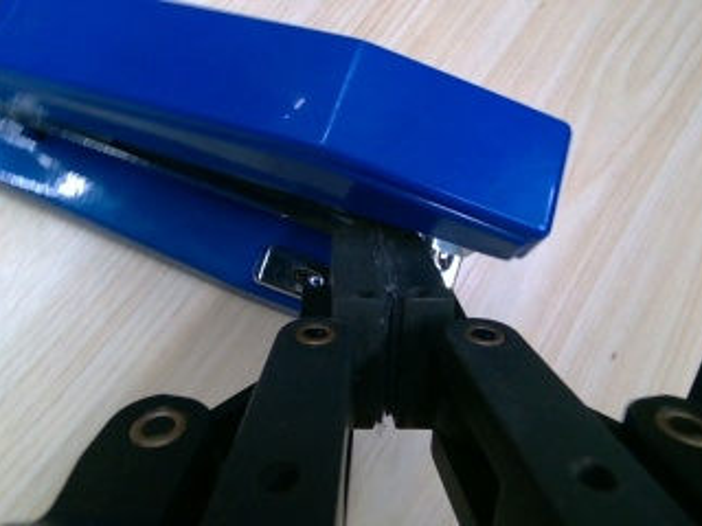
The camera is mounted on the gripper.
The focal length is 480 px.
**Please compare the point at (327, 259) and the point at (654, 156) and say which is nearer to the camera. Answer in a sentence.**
Looking at the point at (327, 259) and the point at (654, 156), the camera sits closer to the point at (327, 259).

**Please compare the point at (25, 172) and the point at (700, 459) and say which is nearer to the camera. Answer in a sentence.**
Looking at the point at (25, 172) and the point at (700, 459), the camera sits closer to the point at (700, 459).

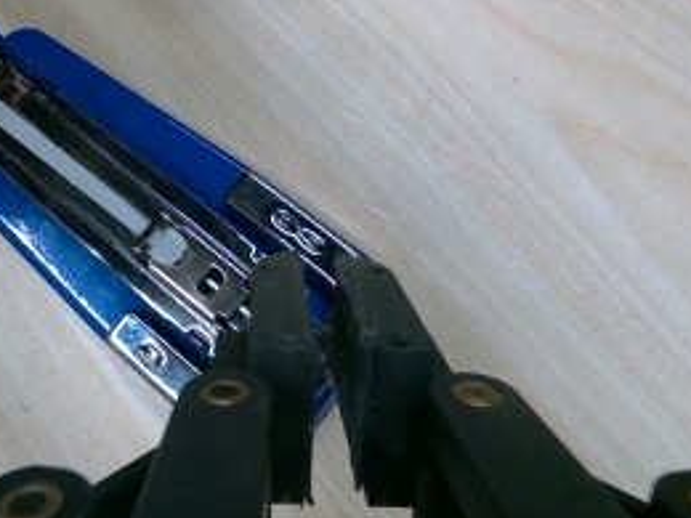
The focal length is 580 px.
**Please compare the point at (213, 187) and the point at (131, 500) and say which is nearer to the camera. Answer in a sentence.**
Looking at the point at (213, 187) and the point at (131, 500), the camera sits closer to the point at (131, 500).

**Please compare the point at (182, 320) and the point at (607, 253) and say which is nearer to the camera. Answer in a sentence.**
Looking at the point at (182, 320) and the point at (607, 253), the camera sits closer to the point at (182, 320).

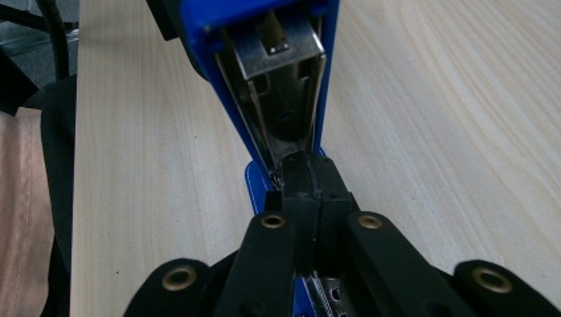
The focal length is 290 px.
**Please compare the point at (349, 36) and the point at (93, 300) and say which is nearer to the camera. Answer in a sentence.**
Looking at the point at (349, 36) and the point at (93, 300), the camera sits closer to the point at (93, 300).

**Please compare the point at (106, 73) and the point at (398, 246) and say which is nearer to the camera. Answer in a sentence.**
Looking at the point at (106, 73) and the point at (398, 246), the camera sits closer to the point at (398, 246).

